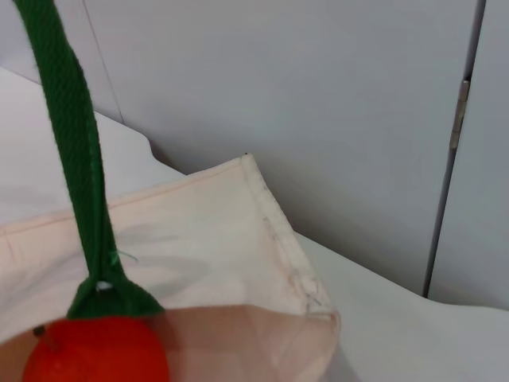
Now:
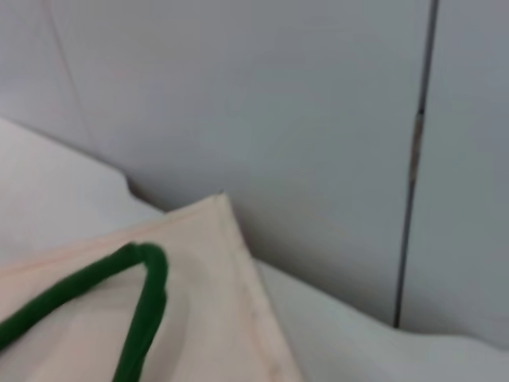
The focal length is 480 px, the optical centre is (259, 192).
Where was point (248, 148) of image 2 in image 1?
[279, 113]
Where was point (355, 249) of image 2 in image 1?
[385, 220]
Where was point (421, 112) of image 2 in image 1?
[467, 78]
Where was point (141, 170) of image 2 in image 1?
[166, 134]
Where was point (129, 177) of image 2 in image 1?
[152, 142]
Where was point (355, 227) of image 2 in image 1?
[386, 197]
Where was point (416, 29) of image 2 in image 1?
out of view
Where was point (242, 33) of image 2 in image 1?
out of view
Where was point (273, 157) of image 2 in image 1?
[305, 123]
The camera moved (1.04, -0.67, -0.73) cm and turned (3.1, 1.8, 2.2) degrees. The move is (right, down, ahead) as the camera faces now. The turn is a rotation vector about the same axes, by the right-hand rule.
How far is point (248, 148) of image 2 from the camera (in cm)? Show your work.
In image 1: (279, 113)
Lens distortion: small
Without the rotation = (279, 113) rotated by (-3.1, -1.8, -2.2) degrees = (261, 139)
Disparity in x = 261 − 248 = 13 px
Pixels from centre = 261 − 259 = 2 px
Depth = (focal length × move right − pixels from centre × move ahead) ÷ disparity = (480 × 1.04 − 2 × (-0.73)) ÷ 13 = (499.2 − (-1.46)) ÷ 13 = 500.66 ÷ 13 = 38.5 cm
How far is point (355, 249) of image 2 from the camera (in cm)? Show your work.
In image 1: (385, 220)
Lens distortion: small
Without the rotation = (385, 220) rotated by (-3.1, -1.8, -2.2) degrees = (371, 241)
Disparity in x = 371 − 355 = 16 px
Pixels from centre = 371 − 259 = 112 px
Depth = (focal length × move right − pixels from centre × move ahead) ÷ disparity = (480 × 1.04 − 112 × (-0.73)) ÷ 16 = (499.2 − (-81.76)) ÷ 16 = 580.96 ÷ 16 = 36.3 cm
